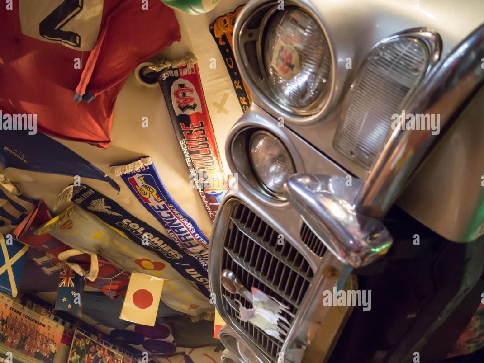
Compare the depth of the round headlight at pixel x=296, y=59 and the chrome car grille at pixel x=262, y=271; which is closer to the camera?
round headlight

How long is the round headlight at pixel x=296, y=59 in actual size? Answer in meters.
0.183

